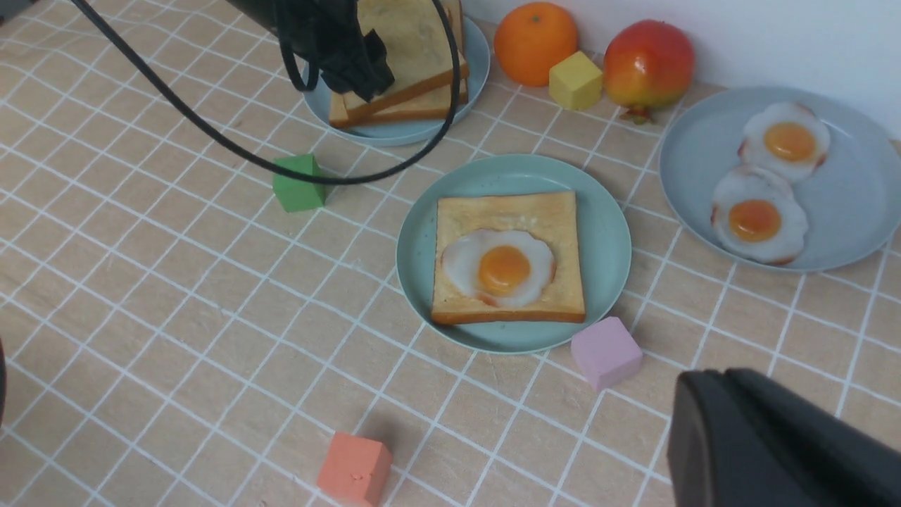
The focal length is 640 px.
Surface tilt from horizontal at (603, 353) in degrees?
2

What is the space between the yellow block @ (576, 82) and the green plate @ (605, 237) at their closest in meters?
0.07

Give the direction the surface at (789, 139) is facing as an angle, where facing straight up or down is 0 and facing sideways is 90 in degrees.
6

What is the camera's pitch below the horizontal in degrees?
57

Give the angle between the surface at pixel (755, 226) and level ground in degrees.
11

